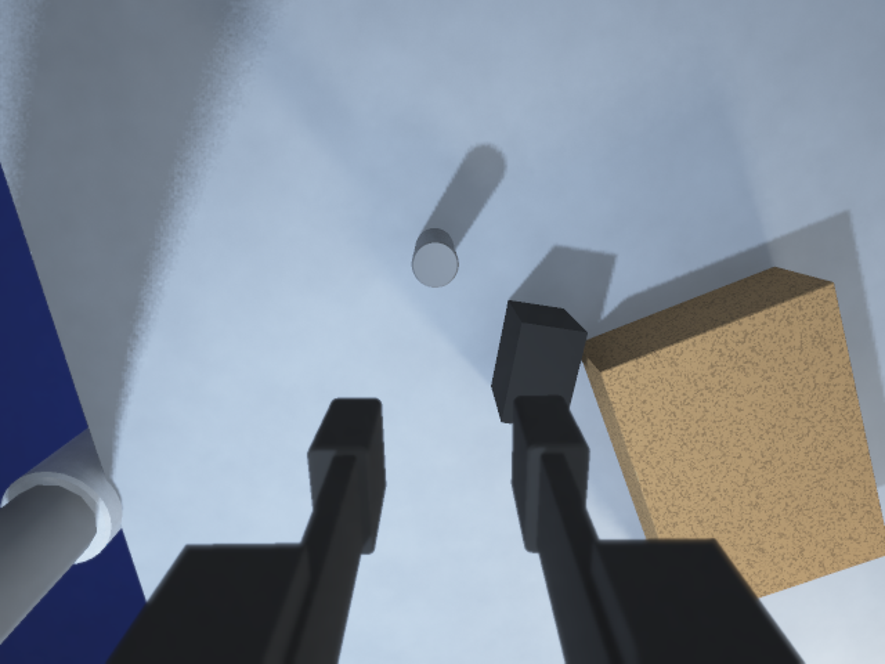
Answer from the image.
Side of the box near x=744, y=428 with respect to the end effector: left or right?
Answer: Right.
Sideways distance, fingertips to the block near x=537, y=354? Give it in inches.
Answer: Right 2.5 in.
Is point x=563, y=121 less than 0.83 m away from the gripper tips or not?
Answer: Yes.
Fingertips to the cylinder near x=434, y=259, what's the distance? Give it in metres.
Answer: 0.226 m.
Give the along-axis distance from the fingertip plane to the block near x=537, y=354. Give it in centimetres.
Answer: 24.2 cm.
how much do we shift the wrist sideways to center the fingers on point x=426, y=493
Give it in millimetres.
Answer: Left 16 mm.
